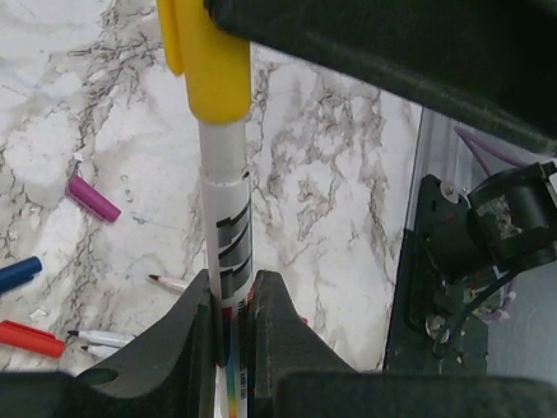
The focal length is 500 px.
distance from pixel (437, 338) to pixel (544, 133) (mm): 413
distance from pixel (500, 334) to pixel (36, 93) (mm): 510
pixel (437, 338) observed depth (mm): 482
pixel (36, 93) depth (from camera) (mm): 371
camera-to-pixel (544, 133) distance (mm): 106
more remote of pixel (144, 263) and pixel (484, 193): pixel (484, 193)
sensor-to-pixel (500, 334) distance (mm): 546
